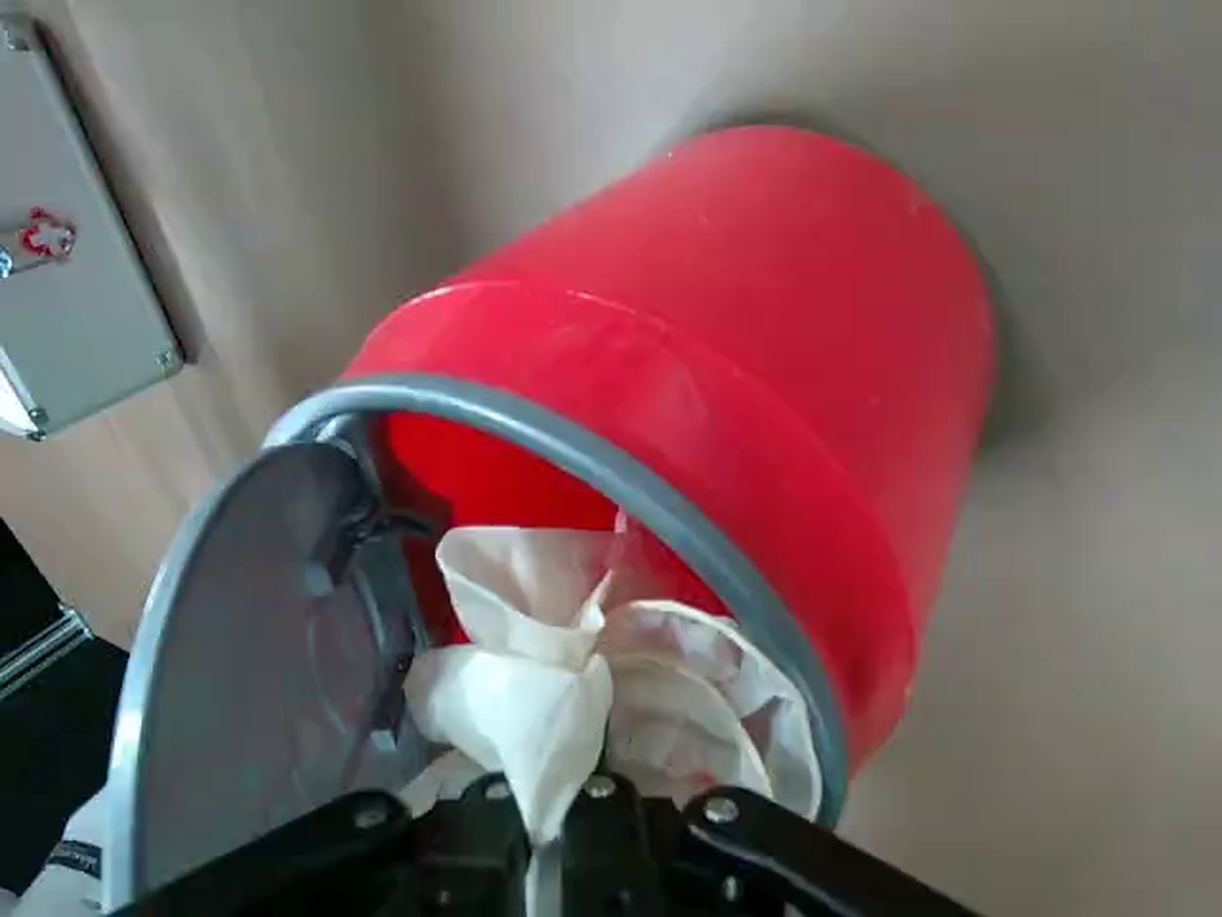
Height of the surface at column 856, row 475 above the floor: 0.171 meters
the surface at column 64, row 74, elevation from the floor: 0.000 meters
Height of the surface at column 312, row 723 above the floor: 0.247 meters
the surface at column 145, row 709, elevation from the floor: 0.277 meters
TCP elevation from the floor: 0.225 meters
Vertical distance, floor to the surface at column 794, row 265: 0.122 meters
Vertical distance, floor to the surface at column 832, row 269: 0.112 meters
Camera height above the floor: 0.302 meters
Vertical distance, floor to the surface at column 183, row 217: 0.000 meters
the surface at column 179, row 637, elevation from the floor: 0.266 meters
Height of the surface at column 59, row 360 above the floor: 0.088 meters
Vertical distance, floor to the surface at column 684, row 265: 0.148 meters
